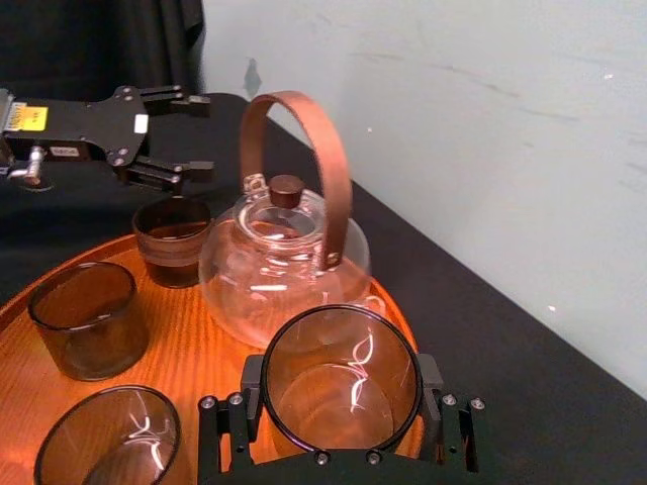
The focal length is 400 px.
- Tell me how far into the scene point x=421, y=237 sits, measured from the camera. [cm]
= 46.3
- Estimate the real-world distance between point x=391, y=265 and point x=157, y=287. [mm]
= 232
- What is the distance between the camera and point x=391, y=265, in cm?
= 42.0
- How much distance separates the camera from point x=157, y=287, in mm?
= 368
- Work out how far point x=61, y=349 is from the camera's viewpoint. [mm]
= 265
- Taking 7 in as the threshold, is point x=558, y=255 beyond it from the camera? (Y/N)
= Y
